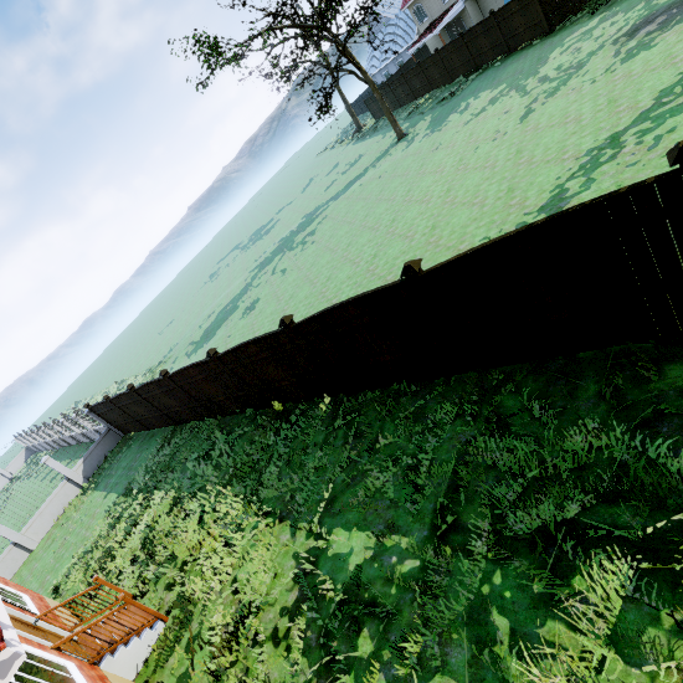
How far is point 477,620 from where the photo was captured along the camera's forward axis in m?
4.64

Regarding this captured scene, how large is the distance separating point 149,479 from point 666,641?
47.5ft

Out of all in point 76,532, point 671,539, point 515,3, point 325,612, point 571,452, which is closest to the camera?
point 671,539

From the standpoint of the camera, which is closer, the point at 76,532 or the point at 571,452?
the point at 571,452

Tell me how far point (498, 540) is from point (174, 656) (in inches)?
254

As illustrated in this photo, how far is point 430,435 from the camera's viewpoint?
704 centimetres

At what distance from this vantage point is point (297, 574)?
6.58 metres

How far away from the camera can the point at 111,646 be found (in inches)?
283

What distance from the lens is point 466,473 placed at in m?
6.05

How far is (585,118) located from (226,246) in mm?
56078

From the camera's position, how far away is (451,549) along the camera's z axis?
17.8 ft

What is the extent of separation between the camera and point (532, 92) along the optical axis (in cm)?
1698

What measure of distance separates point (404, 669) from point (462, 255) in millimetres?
5353

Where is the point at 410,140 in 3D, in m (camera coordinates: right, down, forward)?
(4.36, -12.94, 26.29)

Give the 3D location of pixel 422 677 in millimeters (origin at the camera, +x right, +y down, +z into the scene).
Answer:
(926, 3874, 4549)

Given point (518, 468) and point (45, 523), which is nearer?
point (518, 468)

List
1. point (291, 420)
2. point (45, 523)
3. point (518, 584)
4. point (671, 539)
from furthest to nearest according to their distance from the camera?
point (45, 523), point (291, 420), point (518, 584), point (671, 539)

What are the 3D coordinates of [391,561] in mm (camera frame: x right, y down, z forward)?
(725, 3244, 5821)

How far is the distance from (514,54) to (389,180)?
35.7 ft

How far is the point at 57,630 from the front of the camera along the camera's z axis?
7.91 m

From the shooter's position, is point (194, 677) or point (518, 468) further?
point (194, 677)

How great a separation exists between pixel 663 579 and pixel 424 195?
15104 mm

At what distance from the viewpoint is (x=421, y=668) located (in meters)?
4.62
